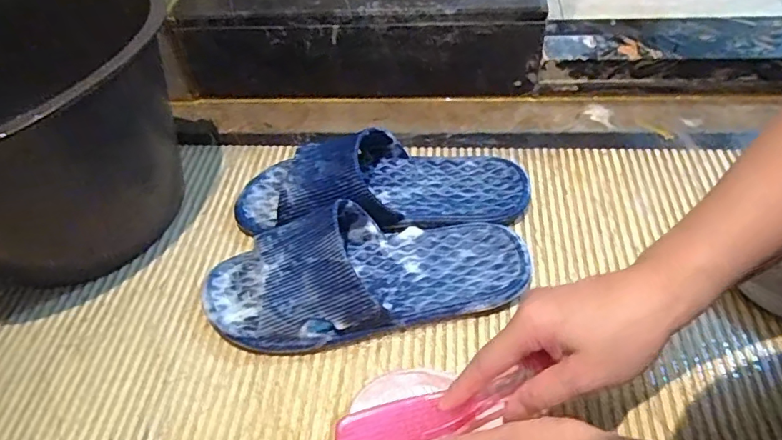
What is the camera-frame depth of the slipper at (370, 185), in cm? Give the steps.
Opposite edges: (237, 198), (530, 187)
Actual span across the view: about 28.2 cm
Span in the image = sqrt((530 - 237)^2 + (198 - 187)^2) = 293 px
Focal length: about 530 px
Distance = focal length * actual span / span in the image = 530 * 28.2 / 293 = 51.0 cm
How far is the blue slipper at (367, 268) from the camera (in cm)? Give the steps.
Opposite edges: (203, 312), (522, 239)
Actual span across the view: about 27.7 cm
Span in the image = sqrt((522 - 203)^2 + (312 - 239)^2) = 327 px
Distance = focal length * actual span / span in the image = 530 * 27.7 / 327 = 44.9 cm
